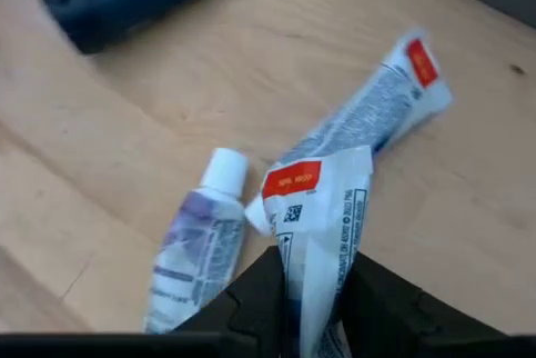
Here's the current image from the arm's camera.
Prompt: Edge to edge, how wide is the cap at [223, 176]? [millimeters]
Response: 16 mm.

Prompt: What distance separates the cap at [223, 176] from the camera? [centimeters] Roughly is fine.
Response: 16 cm.

